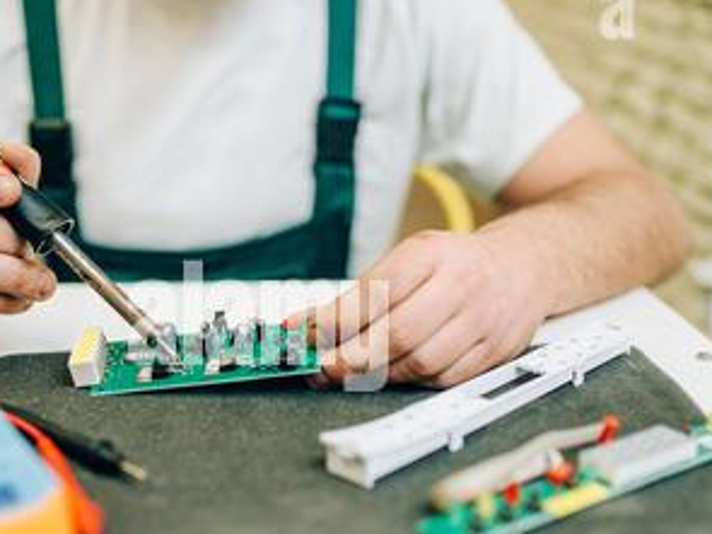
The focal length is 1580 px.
- Looking at the black test lead near (85, 448), how wide is it? No need to be exact.
- 11 millimeters
- Could you estimate how far the black test lead near (85, 448) is from the camera? No need to be exact.
- The depth is 652 millimeters.
